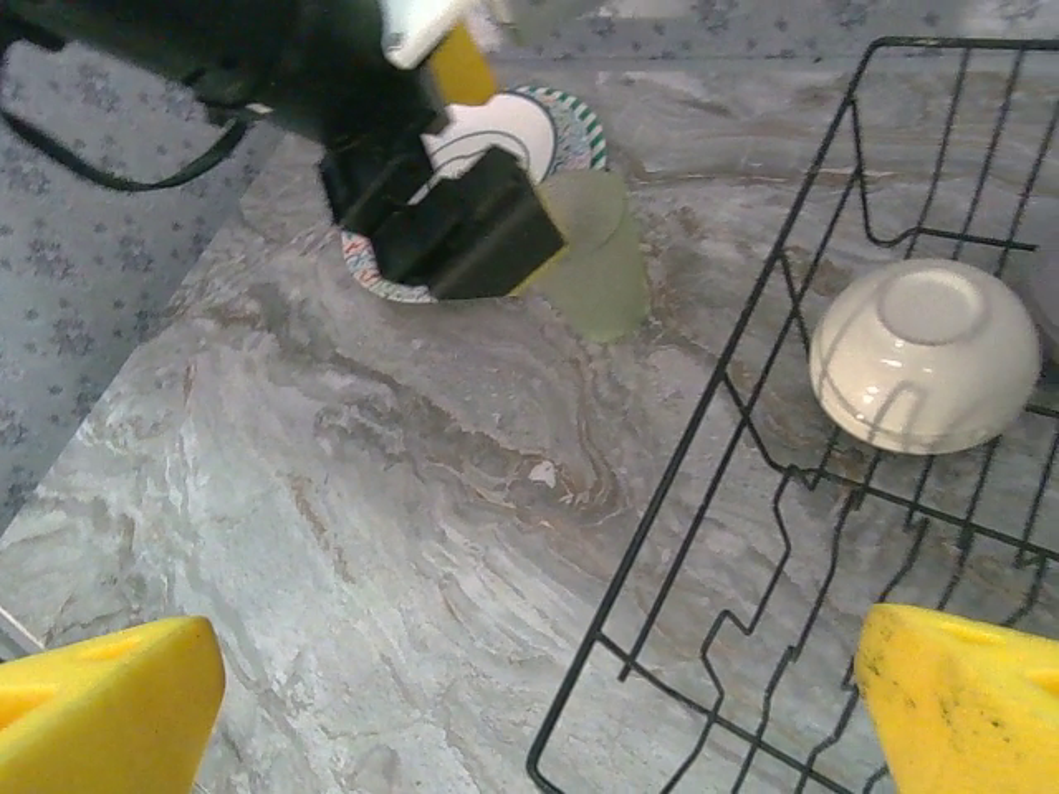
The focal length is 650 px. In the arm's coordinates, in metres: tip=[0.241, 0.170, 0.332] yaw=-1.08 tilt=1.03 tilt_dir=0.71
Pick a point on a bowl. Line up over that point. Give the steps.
Bowl: pixel (924, 351)
Where the gripper would land: (739, 748)
Gap right in the picture ≈ 0.127 m
Gap up in the picture ≈ 0.166 m
Picture right, in the arm's axes = (cos(yaw), sin(yaw)) = (cos(-1.08), sin(-1.08)) = (0.471, -0.882)
Picture up, in the arm's axes = (-sin(yaw), cos(yaw)) = (0.882, 0.471)
Move = gap right × picture right + gap up × picture up = 0.127 × (0.471, -0.882) + 0.166 × (0.882, 0.471) = (0.206, -0.034) m
Goal = tip + move = (0.241, 0.170) + (0.206, -0.034) = (0.447, 0.136) m
Distance to move = √(0.206² + (-0.034)²) = 0.209 m
Lined up to begin with (within 0.02 m)? 0.209 ≥ 0.02, so no
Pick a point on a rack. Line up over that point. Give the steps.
Rack: pixel (953, 533)
Where the gripper would land: (739, 748)
Gap right in the picture ≈ 0.134 m
Gap up in the picture ≈ 0.101 m
Picture right, in the arm's axes = (cos(yaw), sin(yaw)) = (cos(-1.08), sin(-1.08)) = (0.471, -0.882)
Picture up, in the arm's axes = (-sin(yaw), cos(yaw)) = (0.882, 0.471)
Move = gap right × picture right + gap up × picture up = 0.134 × (0.471, -0.882) + 0.101 × (0.882, 0.471) = (0.152, -0.071) m
Goal = tip + move = (0.241, 0.170) + (0.152, -0.071) = (0.393, 0.099) m
Distance to move = √(0.152² + (-0.071)²) = 0.168 m
Lined up to begin with (within 0.02 m)? 0.168 ≥ 0.02, so no
